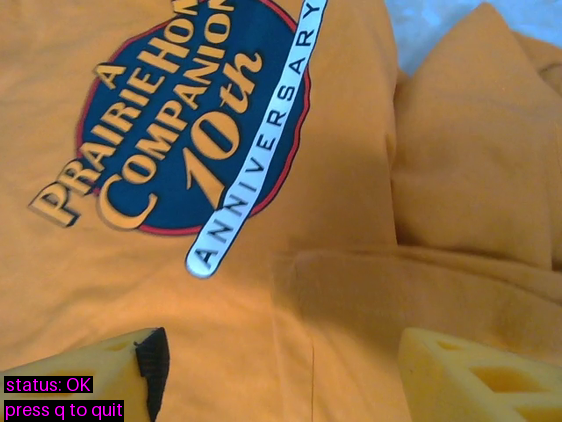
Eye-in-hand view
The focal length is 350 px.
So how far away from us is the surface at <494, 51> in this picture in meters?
0.189
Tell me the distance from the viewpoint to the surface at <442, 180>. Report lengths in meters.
0.167
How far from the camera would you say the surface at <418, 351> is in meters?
0.081
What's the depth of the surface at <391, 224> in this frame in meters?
0.167
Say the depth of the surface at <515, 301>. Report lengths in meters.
0.140
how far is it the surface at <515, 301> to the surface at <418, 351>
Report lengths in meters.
0.087
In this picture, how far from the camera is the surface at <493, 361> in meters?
0.071
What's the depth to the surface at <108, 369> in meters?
0.068
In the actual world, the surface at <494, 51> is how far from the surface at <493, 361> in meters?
0.185
